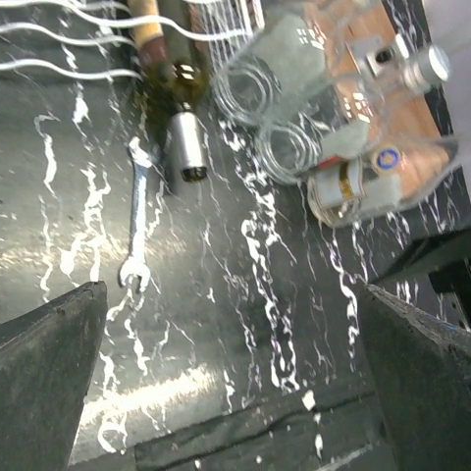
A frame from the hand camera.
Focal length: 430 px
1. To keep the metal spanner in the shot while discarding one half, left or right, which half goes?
right
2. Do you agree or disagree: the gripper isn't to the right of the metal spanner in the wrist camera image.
disagree
